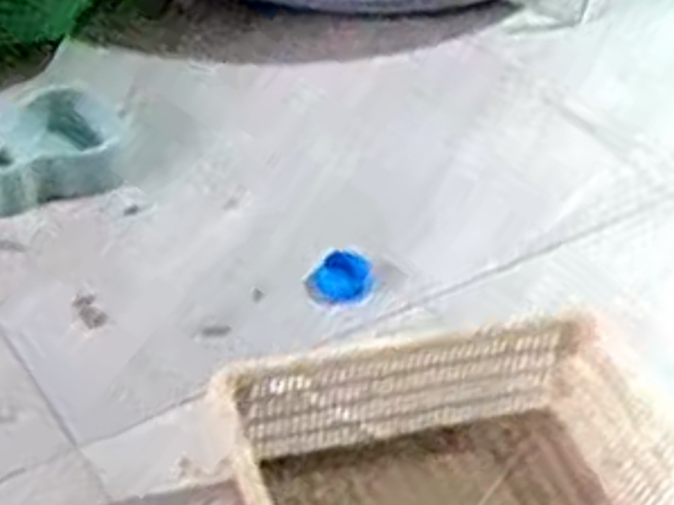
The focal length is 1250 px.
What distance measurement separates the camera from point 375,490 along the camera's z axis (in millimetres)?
1176

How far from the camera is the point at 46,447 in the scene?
1.16m

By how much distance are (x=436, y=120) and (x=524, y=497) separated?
0.61 meters

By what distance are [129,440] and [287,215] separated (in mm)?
375

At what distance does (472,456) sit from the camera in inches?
48.45

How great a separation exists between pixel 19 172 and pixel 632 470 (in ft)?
2.32

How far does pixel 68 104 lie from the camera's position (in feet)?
4.88

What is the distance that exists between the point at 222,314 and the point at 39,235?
0.23 metres

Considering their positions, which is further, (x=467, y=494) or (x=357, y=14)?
(x=357, y=14)

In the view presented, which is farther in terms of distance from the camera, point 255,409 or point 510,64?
point 510,64

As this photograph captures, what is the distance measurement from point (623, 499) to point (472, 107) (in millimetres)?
662

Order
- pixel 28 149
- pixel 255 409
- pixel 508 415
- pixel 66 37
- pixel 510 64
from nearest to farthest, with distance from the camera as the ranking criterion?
1. pixel 255 409
2. pixel 508 415
3. pixel 28 149
4. pixel 66 37
5. pixel 510 64

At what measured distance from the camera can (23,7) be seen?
4.974 feet

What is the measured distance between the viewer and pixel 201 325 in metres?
1.29

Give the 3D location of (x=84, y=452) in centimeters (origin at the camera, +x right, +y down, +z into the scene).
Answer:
(-23.6, 18.8, 116.4)

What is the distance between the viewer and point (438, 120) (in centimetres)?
166.3

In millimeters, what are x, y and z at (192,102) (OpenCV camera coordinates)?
(-180, -188, 1564)

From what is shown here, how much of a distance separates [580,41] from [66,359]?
3.096 feet

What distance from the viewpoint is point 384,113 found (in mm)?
1669

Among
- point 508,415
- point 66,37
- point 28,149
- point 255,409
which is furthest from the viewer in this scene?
point 66,37

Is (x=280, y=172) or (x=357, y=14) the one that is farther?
(x=357, y=14)

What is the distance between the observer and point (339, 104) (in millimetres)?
1668

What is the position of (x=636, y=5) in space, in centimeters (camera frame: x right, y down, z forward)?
(43.1, -36.1, 191.1)
